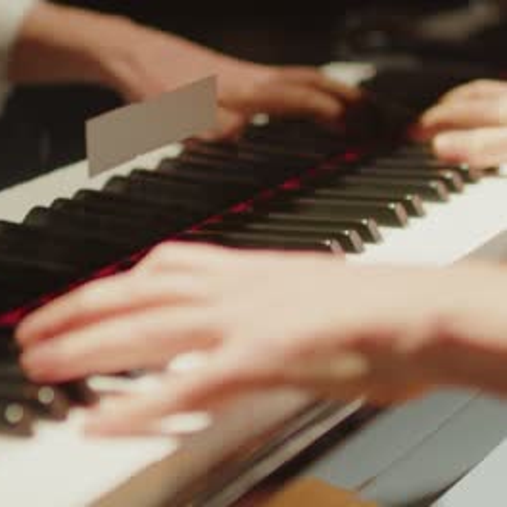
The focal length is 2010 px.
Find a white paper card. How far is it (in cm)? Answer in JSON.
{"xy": [150, 125], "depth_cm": 104.1}
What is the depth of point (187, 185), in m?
1.13
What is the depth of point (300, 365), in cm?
75.2
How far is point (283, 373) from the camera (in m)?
0.75
